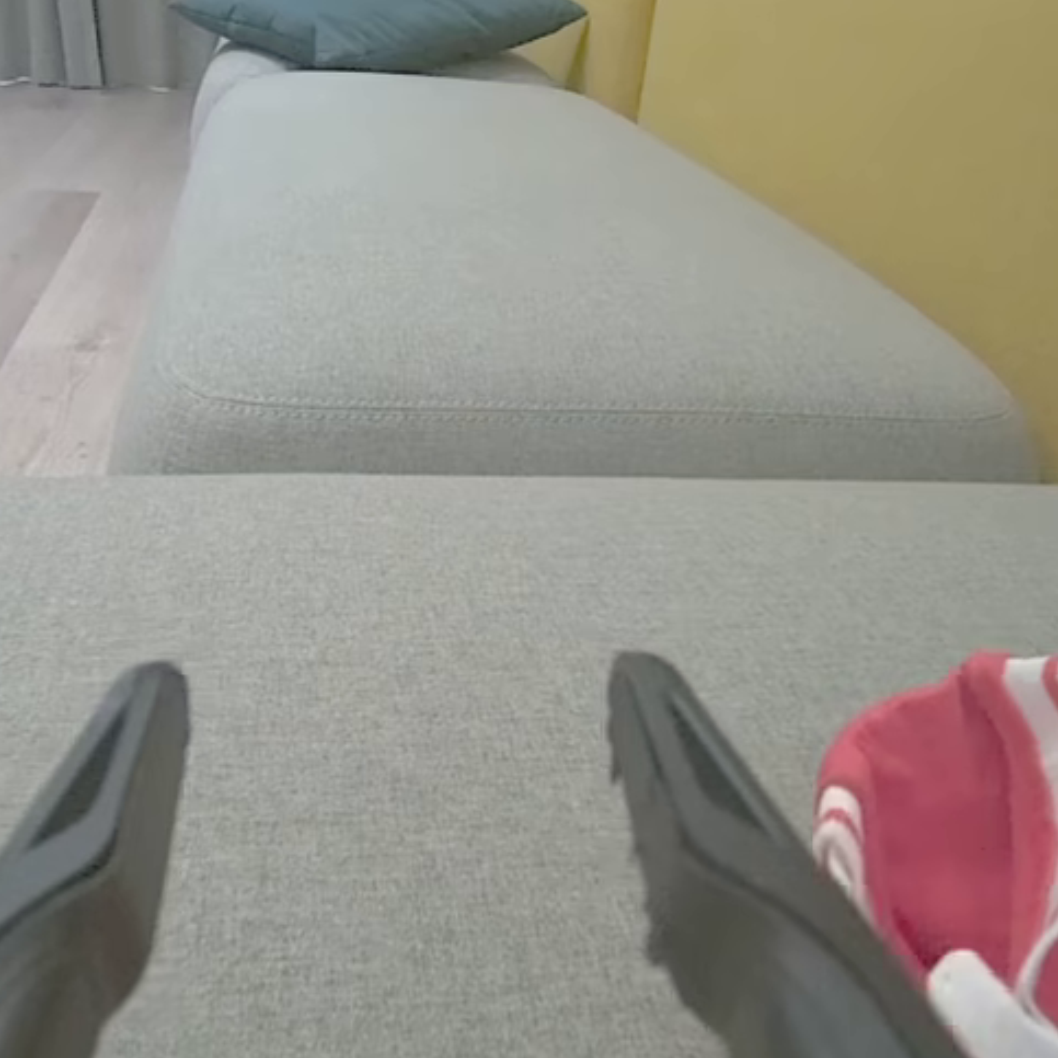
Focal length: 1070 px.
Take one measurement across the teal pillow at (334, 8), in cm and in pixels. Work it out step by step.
Actual span ≈ 64.0 cm
Opposite edges: (176, 8), (583, 8)
Span in the image = 583 - 176 = 407 px
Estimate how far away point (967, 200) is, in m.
0.772
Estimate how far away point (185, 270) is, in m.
0.743
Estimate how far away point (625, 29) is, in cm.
153.4
